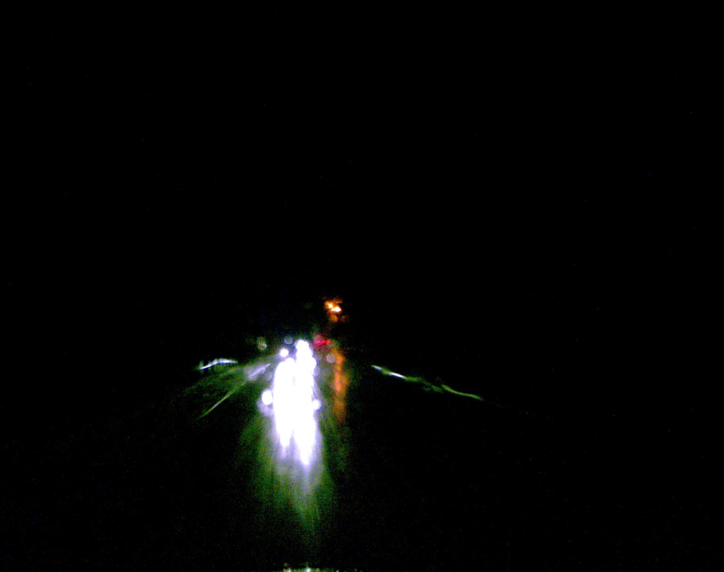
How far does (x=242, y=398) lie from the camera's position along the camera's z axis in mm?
12506

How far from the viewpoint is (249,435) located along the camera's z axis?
753cm

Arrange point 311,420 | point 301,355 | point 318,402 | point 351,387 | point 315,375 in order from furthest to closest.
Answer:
1. point 301,355
2. point 315,375
3. point 351,387
4. point 318,402
5. point 311,420

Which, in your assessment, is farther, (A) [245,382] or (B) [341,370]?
(B) [341,370]

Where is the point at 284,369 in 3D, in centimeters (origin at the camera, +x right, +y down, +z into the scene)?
(-465, 503, 2565)

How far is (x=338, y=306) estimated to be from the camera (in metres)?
68.8

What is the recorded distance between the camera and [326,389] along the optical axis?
1482 centimetres

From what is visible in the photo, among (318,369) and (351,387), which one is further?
(318,369)

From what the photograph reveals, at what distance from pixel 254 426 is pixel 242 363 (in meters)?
25.4

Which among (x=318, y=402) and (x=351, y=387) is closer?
(x=318, y=402)

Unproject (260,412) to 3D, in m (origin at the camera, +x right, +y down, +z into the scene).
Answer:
(-2.45, 3.08, 10.10)

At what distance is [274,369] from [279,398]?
520 inches

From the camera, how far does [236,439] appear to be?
7.13m

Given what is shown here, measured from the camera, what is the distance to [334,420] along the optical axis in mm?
9024

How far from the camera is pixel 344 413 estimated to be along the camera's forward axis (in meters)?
9.85

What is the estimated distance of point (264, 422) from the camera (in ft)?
28.7

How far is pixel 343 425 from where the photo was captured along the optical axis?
858cm

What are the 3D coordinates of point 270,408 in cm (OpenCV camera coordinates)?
(-233, 316, 1071)

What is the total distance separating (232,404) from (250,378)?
7509 millimetres

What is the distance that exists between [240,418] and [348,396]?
447cm

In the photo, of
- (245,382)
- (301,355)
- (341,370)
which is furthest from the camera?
(301,355)

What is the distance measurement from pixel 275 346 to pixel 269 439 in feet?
195

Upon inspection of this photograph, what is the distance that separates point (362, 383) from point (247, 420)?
8.41m
